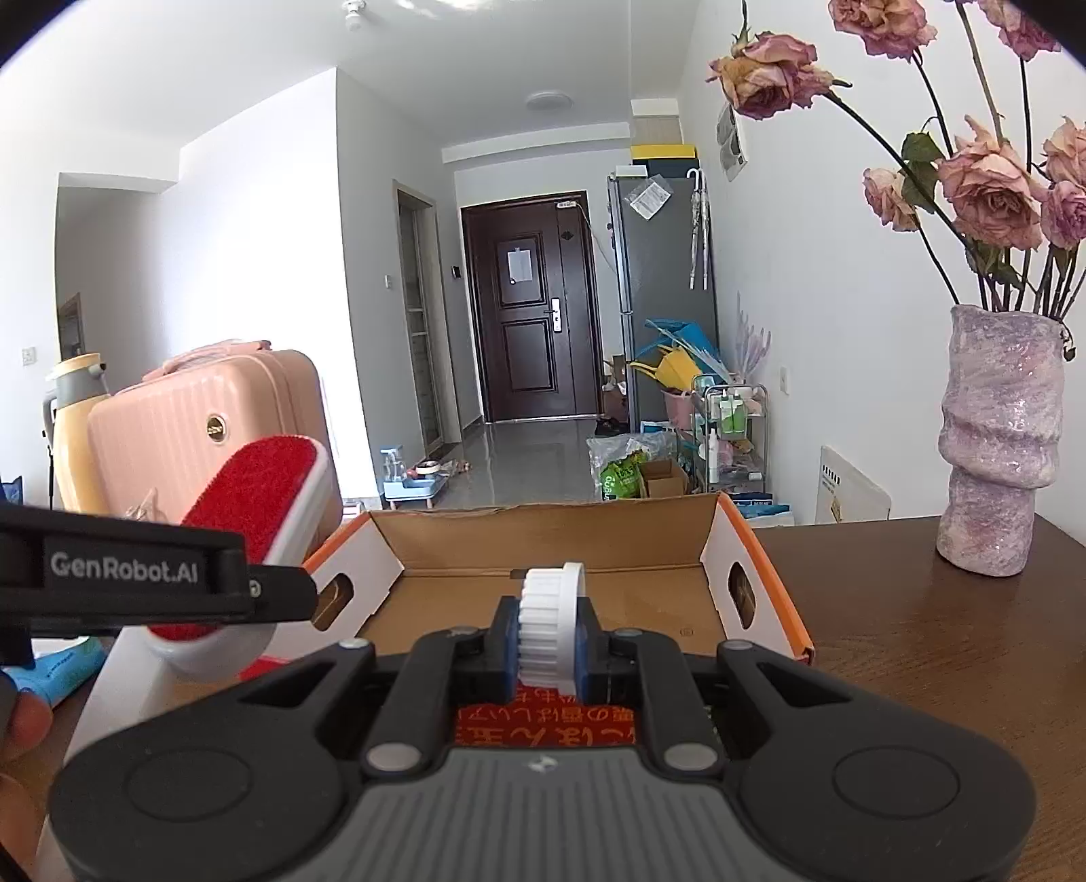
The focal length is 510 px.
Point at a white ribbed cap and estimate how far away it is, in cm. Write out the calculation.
Position in the image: (548, 598)
Opposite edges: (544, 687), (554, 569)
Size in pixels = √((554 - 544)² + (687 - 569)²) = 118 px
Real size ≈ 3.1 cm
Distance from the camera = focal length · real size / size in pixels = 510 · 3.1 / 118 = 13.4 cm
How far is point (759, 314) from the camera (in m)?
1.81
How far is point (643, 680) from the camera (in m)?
0.08
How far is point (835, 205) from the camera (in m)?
0.96
